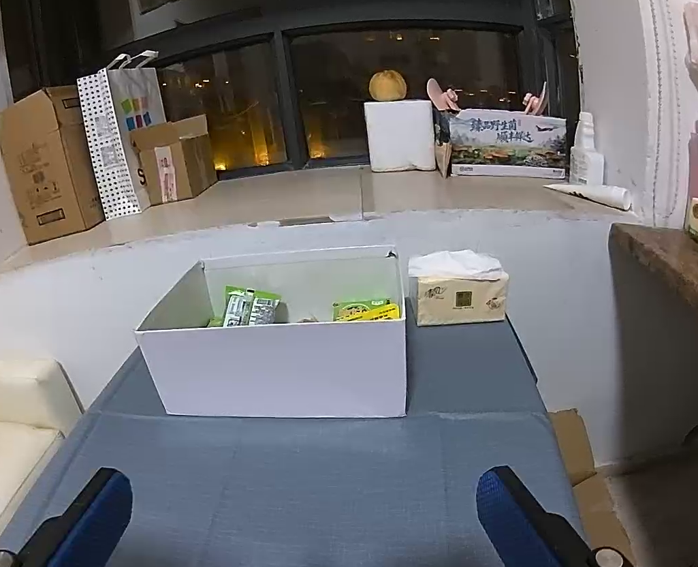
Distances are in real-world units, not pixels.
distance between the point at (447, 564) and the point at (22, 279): 985 mm
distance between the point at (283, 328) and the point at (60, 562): 335 mm
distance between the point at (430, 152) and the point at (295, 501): 881 mm
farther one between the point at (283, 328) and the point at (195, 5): the point at (195, 5)
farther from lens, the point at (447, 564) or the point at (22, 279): the point at (22, 279)
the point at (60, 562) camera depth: 55 mm
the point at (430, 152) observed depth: 1000 mm
